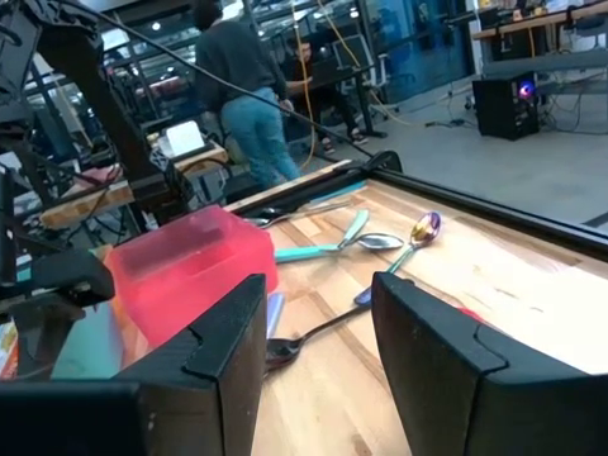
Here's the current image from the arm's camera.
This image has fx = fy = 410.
Q1. Tell me how far into the scene the point at (166, 323) sits, measured from the camera. (in cm) Round it.
A1. 45 centimeters

Q2. Less than 600 centimeters between the lens and the point at (506, 156)?
A2. Yes

Q3. How far into the scene is the point at (246, 281), counting from the camera? (in cm) Round it.
A3. 10 centimeters

Q4. Between the point at (506, 156) and the point at (246, 281), what's the distance? (in cm) Round it.
A4. 339 centimeters

Q5. how far the point at (408, 132) from the point at (200, 304)
(in cm) Round it.
A5. 442 centimeters

Q6. camera to the point at (200, 304) distance pls
(in cm) Round it.
A6. 47 centimeters

Q7. I need the actual distance from the point at (378, 431) to the point at (166, 323), not the on-screen one. (in cm) Round it.
A7. 26 centimeters

Q8. How far does the camera sit from the point at (378, 431)? (in cm) Round it.
A8. 29 centimeters

